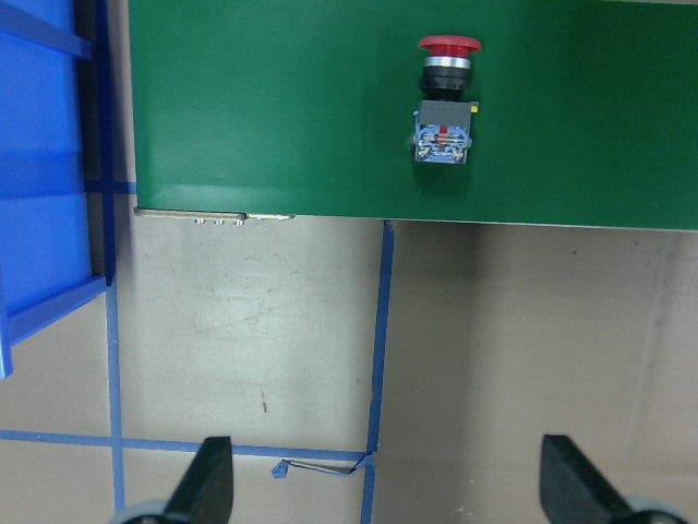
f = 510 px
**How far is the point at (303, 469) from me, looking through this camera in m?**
0.481 m

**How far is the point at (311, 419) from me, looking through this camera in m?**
0.471 m

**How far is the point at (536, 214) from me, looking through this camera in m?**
0.359 m

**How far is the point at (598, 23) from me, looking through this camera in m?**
0.334 m

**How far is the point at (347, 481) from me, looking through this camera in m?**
0.483 m

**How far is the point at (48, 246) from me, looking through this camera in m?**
0.374 m

